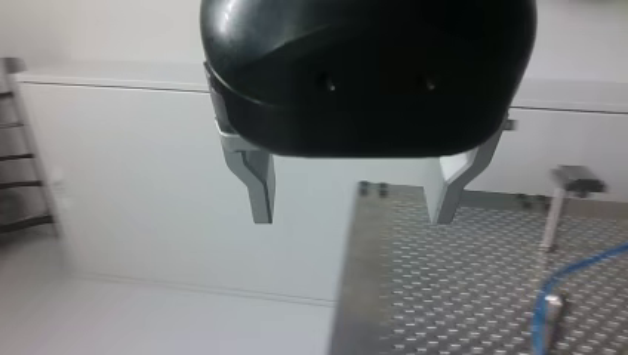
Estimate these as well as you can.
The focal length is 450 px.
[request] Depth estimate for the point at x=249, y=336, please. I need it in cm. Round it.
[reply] 134 cm
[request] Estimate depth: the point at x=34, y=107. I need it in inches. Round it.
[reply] 51 in
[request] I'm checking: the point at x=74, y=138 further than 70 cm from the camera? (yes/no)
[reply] yes
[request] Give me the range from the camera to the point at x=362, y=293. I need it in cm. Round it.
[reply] 48 cm
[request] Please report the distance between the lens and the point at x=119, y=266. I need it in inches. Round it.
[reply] 60 in
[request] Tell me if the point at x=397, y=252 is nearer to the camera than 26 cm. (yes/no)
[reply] no
